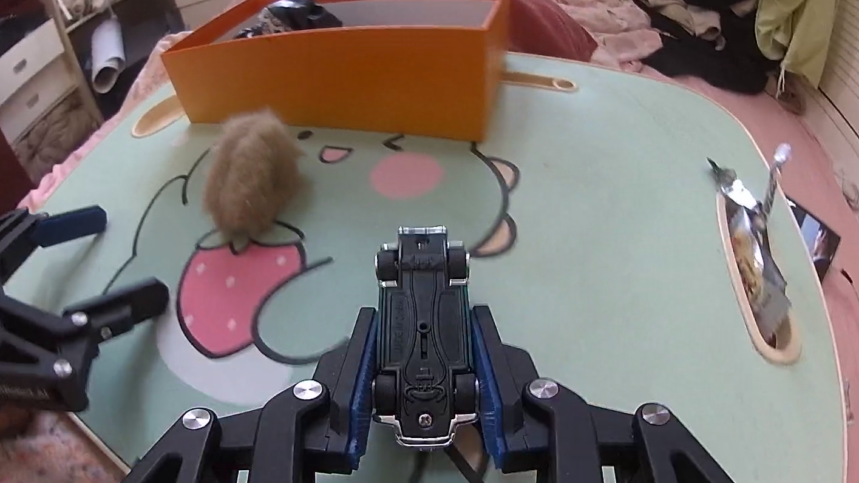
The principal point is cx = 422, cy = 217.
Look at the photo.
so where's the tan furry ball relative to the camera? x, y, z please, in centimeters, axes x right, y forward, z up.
[-7.3, 14.9, 2.0]
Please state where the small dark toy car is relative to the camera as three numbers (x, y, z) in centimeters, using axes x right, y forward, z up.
[0.0, 11.5, -1.5]
